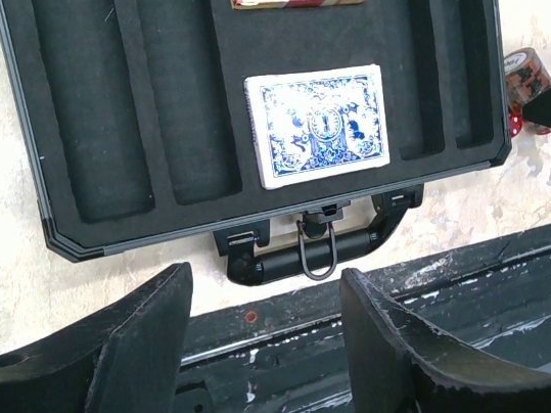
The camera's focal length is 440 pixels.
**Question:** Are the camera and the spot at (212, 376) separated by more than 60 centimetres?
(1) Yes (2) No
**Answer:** (2) No

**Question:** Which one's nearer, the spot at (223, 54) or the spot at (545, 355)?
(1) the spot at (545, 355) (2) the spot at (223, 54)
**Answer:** (2) the spot at (223, 54)

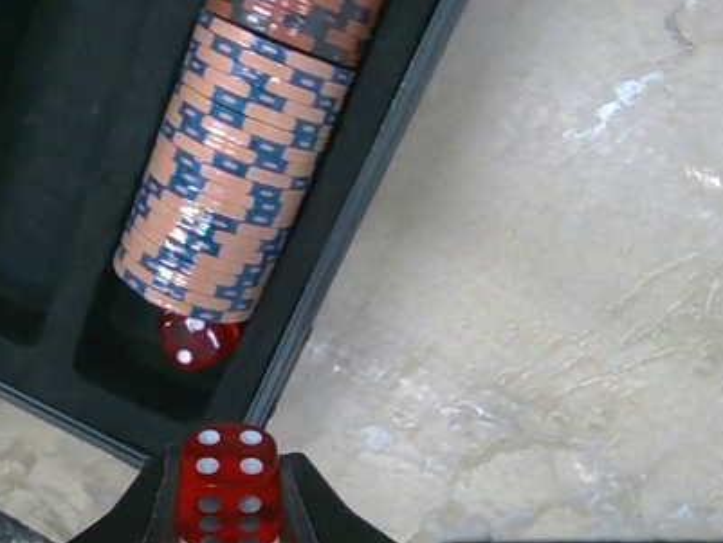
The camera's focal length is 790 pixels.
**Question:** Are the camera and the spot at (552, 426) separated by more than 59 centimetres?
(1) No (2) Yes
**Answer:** (1) No

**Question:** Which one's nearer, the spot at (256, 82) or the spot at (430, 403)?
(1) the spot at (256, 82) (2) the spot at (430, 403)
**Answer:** (1) the spot at (256, 82)

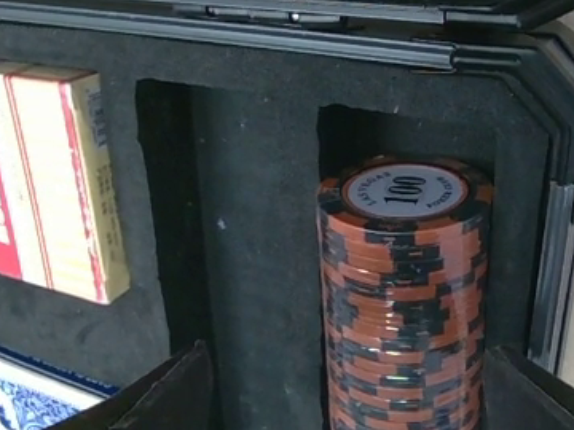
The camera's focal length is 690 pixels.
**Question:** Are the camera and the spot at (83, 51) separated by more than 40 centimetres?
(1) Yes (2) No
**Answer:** (2) No

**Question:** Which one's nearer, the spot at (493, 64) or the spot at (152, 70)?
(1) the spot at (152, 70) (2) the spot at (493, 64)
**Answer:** (2) the spot at (493, 64)

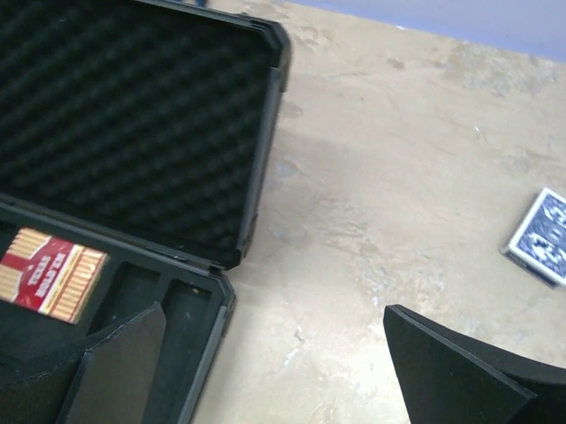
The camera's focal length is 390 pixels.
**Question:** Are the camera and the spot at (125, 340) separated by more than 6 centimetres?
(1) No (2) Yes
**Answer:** (2) Yes

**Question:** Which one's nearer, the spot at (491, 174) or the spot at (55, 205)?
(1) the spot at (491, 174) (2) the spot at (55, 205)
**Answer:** (2) the spot at (55, 205)

